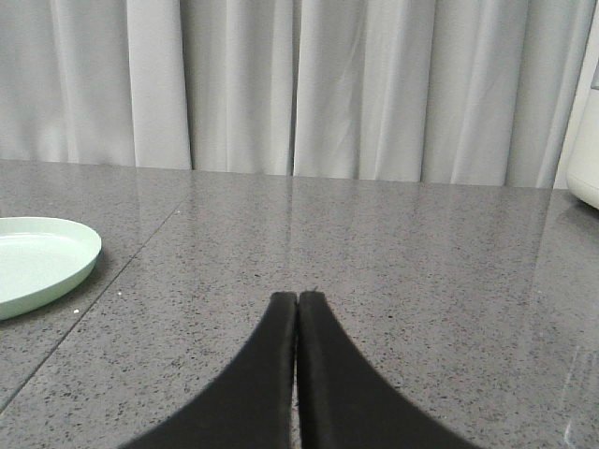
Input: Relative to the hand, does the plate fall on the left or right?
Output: Left, judging by the image.
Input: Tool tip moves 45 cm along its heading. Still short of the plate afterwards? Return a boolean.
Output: False
